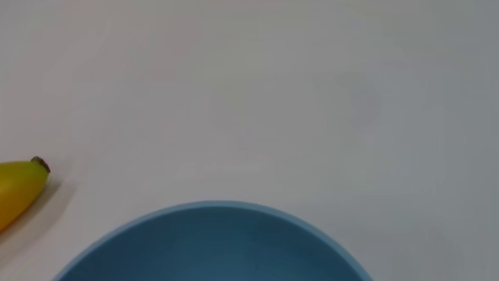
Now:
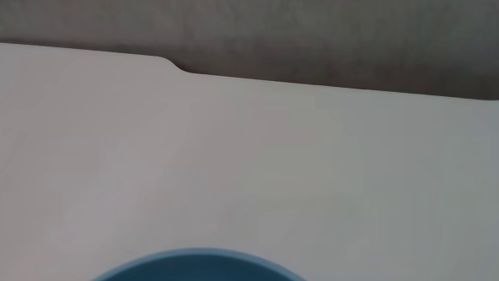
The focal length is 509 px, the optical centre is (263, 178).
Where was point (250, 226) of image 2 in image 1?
[257, 88]
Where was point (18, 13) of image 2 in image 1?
out of view
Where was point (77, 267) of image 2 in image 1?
[61, 135]
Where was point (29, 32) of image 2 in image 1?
out of view
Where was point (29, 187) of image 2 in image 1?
[0, 49]
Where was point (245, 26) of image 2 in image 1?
out of view
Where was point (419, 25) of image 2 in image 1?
out of view
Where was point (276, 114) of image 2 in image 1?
out of view
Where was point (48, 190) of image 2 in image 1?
[21, 51]
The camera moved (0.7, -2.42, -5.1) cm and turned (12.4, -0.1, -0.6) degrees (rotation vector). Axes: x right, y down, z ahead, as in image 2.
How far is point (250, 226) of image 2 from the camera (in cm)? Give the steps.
Same point in image 1: (257, 88)
Lens distortion: small
With the camera's turn undone = (257, 88) rotated by (-12.4, 0.1, 0.6) degrees = (258, 199)
Disparity in y = 199 - 226 = -27 px
Pixels from centre = 199 - 178 = 21 px
Depth = (focal length * move down - pixels from centre * move ahead) / disparity = (509 * (-2.42) - 21 * (-5.1)) / (-27) = (-1231.78 - (-107.1)) / (-27) = -1124.68 / (-27) = 41.7 cm
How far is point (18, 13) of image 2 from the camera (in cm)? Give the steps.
Same point in image 1: out of view, so can't triangulate
Depth by eye ≈ 68.1 cm
